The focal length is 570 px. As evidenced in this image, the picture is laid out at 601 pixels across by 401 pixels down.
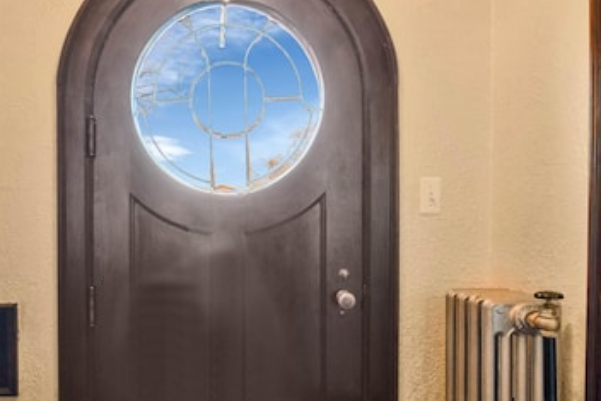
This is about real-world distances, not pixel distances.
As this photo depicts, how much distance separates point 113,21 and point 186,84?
0.32 meters

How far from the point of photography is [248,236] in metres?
1.91

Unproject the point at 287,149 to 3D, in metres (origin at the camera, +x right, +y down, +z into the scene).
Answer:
(-0.05, -0.17, 1.95)

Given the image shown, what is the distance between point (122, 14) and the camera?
1.87 m

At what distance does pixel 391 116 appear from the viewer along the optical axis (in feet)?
6.46

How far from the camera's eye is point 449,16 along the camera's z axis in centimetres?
202

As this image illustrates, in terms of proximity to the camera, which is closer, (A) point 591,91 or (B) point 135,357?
(A) point 591,91

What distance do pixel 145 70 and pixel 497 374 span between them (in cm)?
142

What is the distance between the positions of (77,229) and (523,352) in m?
1.37

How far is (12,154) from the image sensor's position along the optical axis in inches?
70.9

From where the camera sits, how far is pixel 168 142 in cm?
190

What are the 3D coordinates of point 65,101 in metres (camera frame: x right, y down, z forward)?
(-0.78, -0.33, 1.82)

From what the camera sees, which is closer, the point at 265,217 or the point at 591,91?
the point at 591,91

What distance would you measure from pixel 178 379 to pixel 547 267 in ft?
3.89

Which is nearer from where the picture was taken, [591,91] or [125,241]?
[591,91]

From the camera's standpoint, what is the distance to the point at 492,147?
2.04 meters

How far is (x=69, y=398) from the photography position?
1.79 meters

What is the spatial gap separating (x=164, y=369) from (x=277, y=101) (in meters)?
0.99

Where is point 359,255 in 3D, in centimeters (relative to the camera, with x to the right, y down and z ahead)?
(19, 19, 196)

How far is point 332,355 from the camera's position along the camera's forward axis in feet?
6.36

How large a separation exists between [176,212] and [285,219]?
1.21 ft
